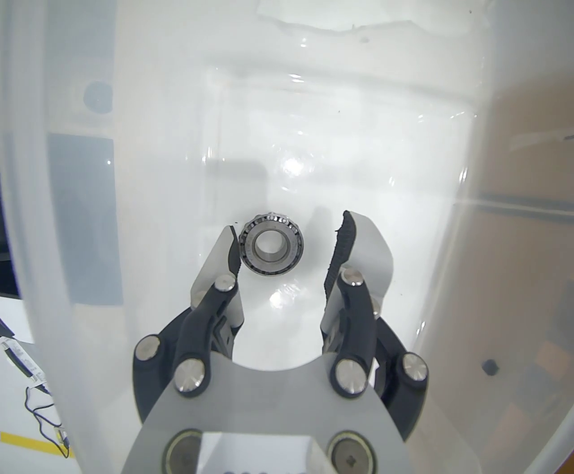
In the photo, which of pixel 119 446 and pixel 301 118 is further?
pixel 119 446

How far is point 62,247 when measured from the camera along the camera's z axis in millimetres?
135

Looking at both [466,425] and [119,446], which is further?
[119,446]

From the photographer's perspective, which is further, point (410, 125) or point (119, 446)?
point (119, 446)

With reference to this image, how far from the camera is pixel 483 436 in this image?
106mm

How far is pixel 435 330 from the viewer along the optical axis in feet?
0.500

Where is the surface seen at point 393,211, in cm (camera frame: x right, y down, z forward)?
(7.4, -1.1, 14.1)

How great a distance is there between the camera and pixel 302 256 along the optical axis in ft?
0.475

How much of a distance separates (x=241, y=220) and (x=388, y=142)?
105 millimetres

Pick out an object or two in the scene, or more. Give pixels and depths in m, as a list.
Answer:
- bearing [271,249]: 0.141 m

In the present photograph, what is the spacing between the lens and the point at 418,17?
0.116 meters

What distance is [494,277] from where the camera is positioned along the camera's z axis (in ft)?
0.383

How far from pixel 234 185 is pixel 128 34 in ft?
0.333

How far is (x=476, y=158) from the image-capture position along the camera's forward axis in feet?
0.428

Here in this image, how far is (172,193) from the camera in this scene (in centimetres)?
13.0

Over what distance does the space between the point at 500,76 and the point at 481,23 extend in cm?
3.8

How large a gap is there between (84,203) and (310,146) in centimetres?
14.5

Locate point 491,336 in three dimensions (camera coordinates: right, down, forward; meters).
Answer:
(0.122, 0.064, 0.113)
